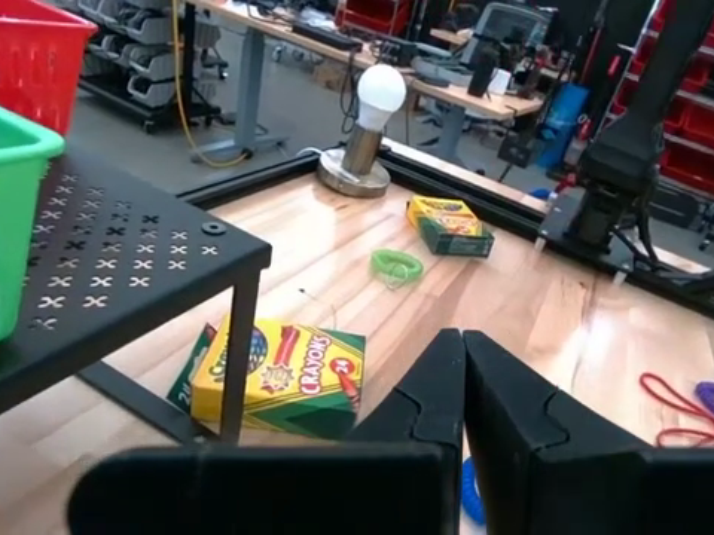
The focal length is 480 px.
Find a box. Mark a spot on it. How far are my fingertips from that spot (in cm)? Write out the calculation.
Where the fingertips would meet: at (463, 356), depth ≈ 11.0 cm
Box: at (452, 231), depth ≈ 53.7 cm
Ahead = object depth − fingertip depth = 53.7 − 11.0 = 42.7 cm
Right of the fingertips ≈ 2.8 cm
Down from the fingertips ≈ -6.5 cm
Straight-line distance = √(ahead² + right² + down²) = √(42.7² + 2.8² + (-6.5)²) = 43.3 cm
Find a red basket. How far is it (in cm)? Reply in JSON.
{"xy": [14, 42], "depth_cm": 18.4}
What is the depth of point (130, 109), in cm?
260.3
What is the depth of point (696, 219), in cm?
361.9
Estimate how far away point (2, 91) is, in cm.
19.0
